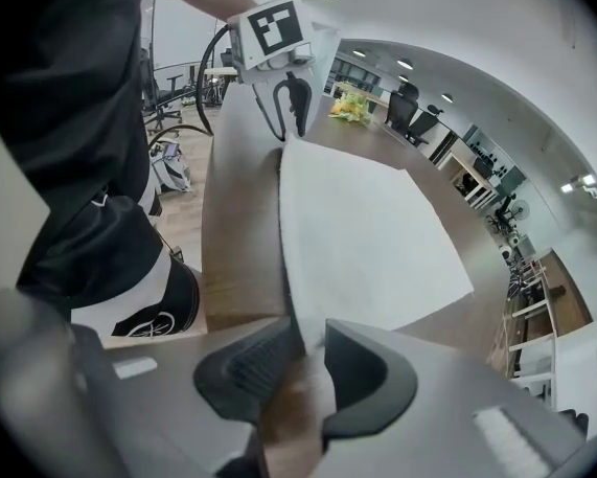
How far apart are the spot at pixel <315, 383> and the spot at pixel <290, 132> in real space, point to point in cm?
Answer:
38.9cm
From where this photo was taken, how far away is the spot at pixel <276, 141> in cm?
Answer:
25.9cm
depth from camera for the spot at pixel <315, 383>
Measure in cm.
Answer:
8.9cm
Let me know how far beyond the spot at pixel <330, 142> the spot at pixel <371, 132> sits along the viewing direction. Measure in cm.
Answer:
15.0cm
